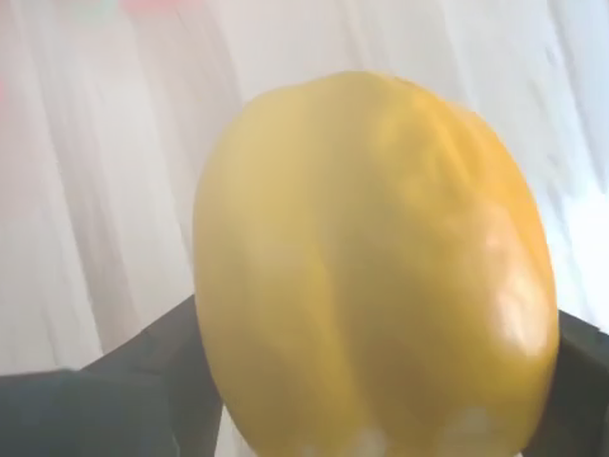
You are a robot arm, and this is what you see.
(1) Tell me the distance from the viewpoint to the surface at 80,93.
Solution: 8 inches
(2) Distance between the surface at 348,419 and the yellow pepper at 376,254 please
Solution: 1 inch
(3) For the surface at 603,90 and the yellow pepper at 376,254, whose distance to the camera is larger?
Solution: The surface at 603,90
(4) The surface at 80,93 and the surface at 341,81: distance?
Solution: 7 inches
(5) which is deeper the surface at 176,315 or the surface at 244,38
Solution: The surface at 244,38
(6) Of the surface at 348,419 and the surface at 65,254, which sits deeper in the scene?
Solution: The surface at 65,254
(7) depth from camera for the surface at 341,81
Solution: 3 inches
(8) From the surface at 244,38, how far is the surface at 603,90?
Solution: 10 inches
